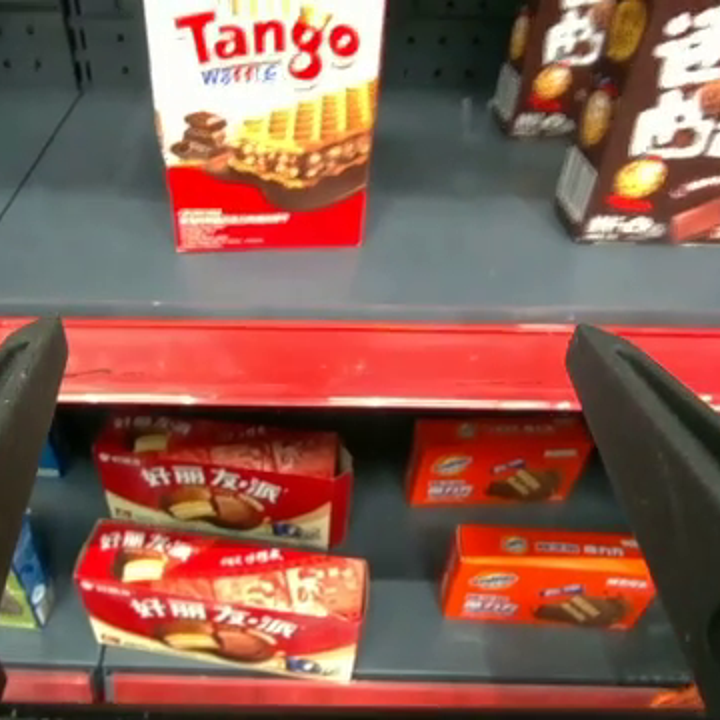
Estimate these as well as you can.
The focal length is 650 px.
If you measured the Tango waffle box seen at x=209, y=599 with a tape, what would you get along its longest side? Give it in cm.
22.4 cm
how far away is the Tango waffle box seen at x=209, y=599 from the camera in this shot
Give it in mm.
495 mm
